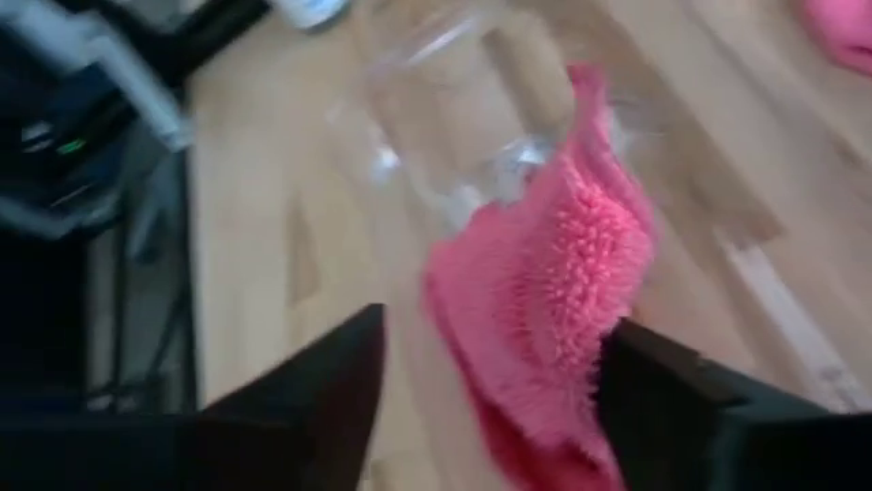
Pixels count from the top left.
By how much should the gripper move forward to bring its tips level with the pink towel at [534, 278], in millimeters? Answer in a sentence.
Depth-wise, along the approach, the pink towel at [534, 278] lies in front of the fingers by 5 mm.
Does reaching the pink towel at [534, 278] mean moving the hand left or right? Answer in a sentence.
Aligning the TCP with the pink towel at [534, 278] requires a shift to the right.
